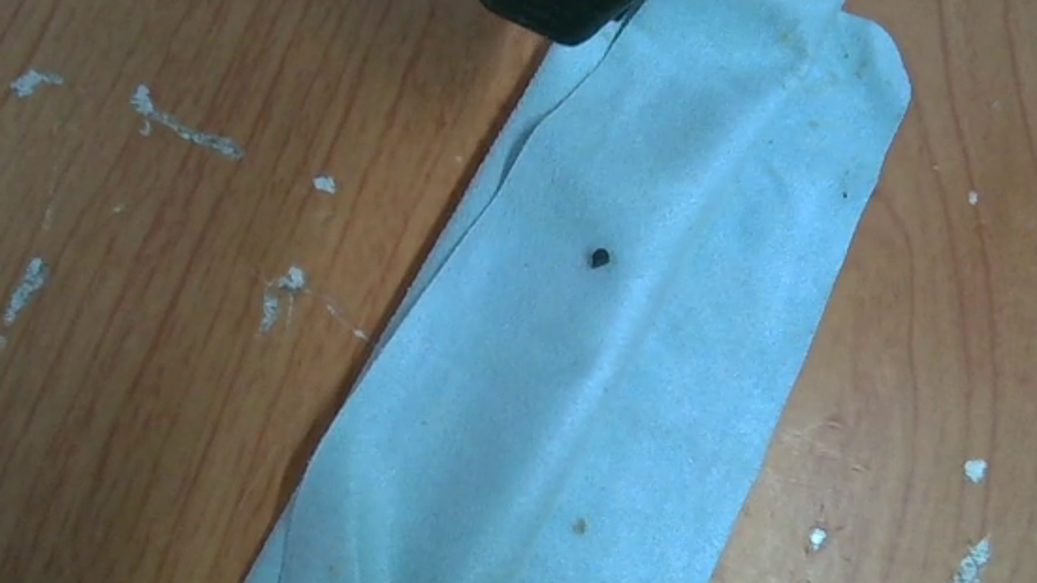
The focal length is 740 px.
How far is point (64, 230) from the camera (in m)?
0.112
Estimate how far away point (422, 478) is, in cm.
10.5
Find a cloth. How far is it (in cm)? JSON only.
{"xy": [542, 448], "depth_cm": 10.6}
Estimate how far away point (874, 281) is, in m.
0.123
